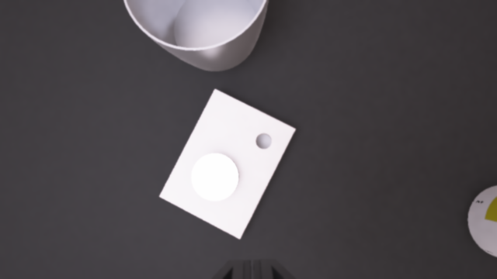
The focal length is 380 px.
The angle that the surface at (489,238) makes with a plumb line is 0 deg.
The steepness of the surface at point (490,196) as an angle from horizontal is 90 deg.
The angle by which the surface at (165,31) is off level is 82 deg.
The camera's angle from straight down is 5 deg.
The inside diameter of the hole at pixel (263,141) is 1.2 centimeters.
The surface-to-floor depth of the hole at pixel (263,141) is 1.5 centimeters.
